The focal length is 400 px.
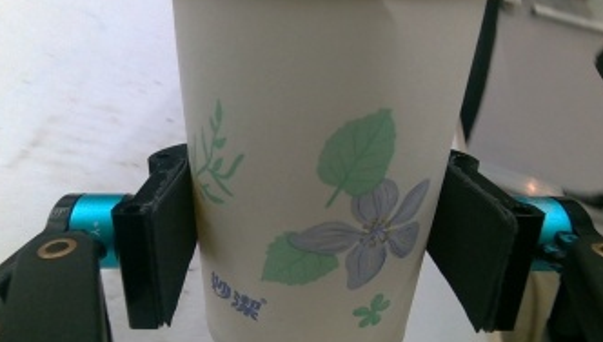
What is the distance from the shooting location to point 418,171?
0.245 feet

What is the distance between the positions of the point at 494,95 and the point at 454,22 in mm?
1811

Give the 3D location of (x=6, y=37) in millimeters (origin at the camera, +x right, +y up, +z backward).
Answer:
(-233, 105, -292)

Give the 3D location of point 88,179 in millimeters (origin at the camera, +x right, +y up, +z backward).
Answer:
(-119, -5, -211)

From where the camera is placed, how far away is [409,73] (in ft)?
0.209

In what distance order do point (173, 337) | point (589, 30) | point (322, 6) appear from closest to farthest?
1. point (322, 6)
2. point (173, 337)
3. point (589, 30)

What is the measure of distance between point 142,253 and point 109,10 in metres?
0.357

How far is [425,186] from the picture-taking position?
78 mm

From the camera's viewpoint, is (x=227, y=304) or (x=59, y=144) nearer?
(x=227, y=304)

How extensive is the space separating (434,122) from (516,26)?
2.699 metres

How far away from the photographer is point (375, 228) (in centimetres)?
7.6

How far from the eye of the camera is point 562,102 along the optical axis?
1.734 m

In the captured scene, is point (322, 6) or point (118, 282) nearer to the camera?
point (322, 6)

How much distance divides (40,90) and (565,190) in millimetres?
1441

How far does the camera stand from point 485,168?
1297 millimetres

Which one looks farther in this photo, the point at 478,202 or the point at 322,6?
the point at 478,202

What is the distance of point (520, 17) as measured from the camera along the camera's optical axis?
2457 millimetres

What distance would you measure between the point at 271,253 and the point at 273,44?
1.55 inches

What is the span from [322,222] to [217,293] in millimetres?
35

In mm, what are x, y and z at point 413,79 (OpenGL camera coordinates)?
(18, 15, -64)

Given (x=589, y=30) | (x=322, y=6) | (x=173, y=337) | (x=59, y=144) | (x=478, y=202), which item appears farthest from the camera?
(x=589, y=30)

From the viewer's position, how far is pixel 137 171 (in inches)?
8.74

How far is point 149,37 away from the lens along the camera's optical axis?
33.0 cm
